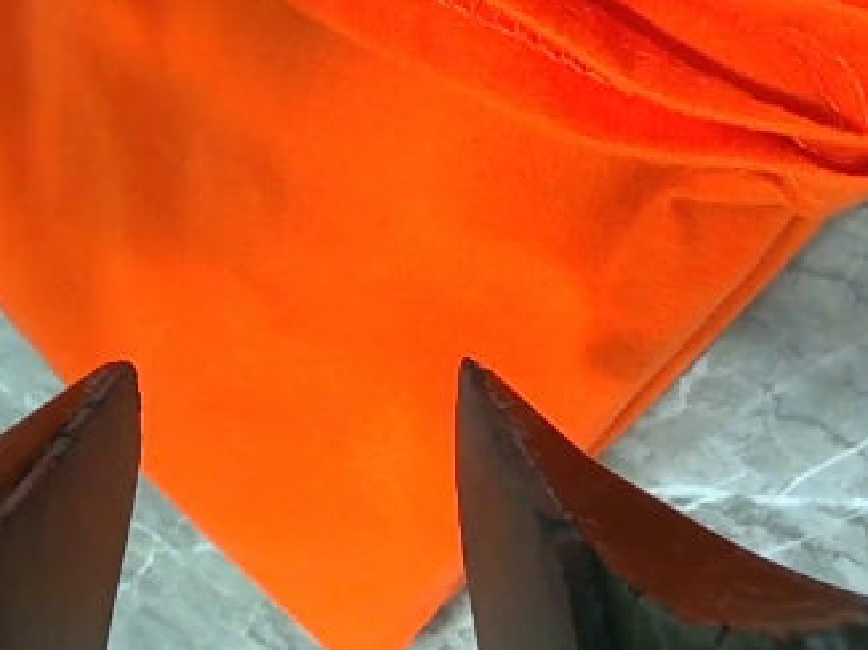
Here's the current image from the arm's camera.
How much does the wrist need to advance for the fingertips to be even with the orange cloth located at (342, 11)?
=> approx. 0.049 m
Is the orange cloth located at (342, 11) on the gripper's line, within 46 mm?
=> yes
